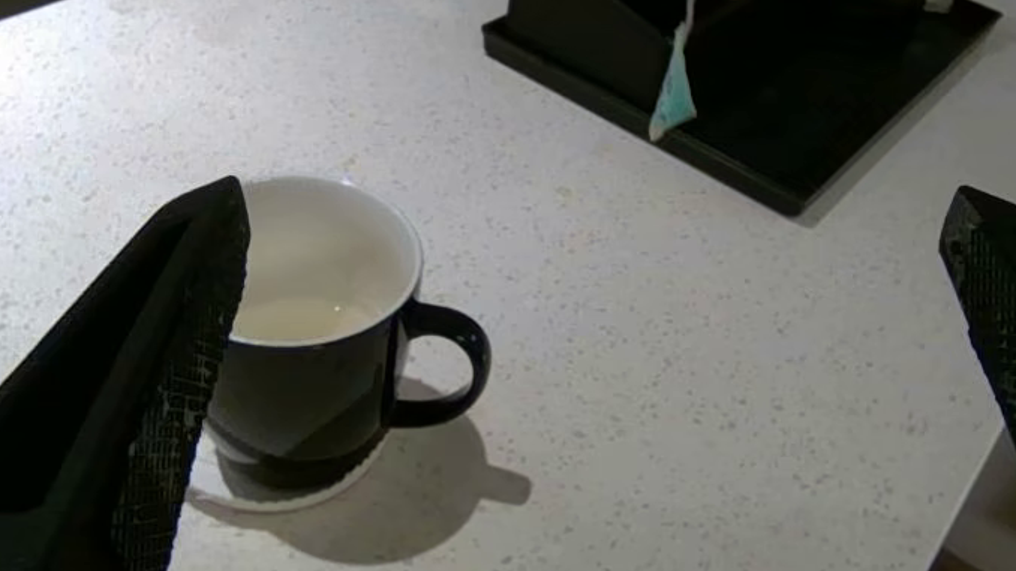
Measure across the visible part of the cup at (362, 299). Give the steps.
Real size ≈ 10.6 cm
Opposite edges: (335, 479), (378, 198)
Apparent size = √((378 - 335)² + (479 - 198)²) = 284 px
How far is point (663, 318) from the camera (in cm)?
47.7
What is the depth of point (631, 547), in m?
0.379
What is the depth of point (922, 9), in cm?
70.8
